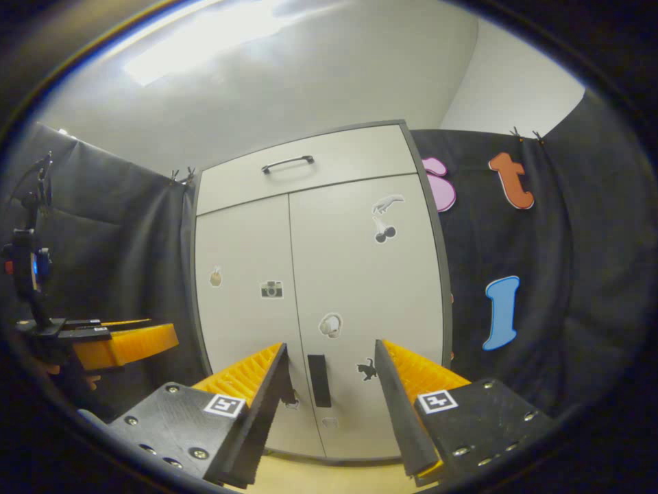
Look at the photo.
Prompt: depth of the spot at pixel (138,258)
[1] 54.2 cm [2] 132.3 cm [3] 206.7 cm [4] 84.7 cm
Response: 1

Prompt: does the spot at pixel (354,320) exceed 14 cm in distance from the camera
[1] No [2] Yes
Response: 2

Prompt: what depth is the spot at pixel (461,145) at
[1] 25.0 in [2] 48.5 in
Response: 1

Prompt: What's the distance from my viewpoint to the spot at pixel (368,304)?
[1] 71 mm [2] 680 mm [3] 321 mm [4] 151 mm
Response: 3

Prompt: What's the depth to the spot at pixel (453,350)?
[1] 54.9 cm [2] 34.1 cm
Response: 1

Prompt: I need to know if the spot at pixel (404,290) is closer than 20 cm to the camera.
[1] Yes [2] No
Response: 2

